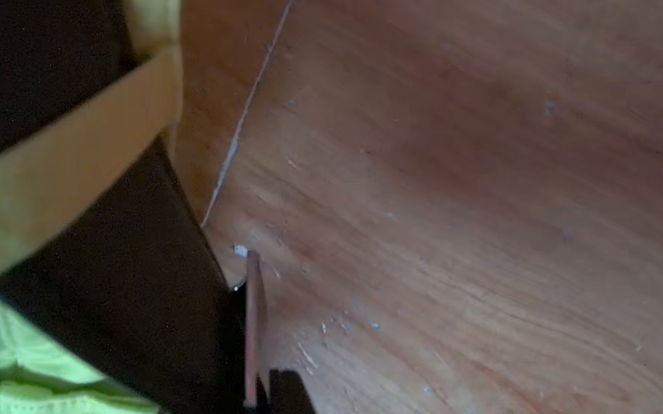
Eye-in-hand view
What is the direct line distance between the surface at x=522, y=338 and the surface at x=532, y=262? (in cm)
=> 2.3
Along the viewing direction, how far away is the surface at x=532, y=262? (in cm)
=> 16.9
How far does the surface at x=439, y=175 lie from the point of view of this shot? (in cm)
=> 16.5
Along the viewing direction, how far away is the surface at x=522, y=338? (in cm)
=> 17.3
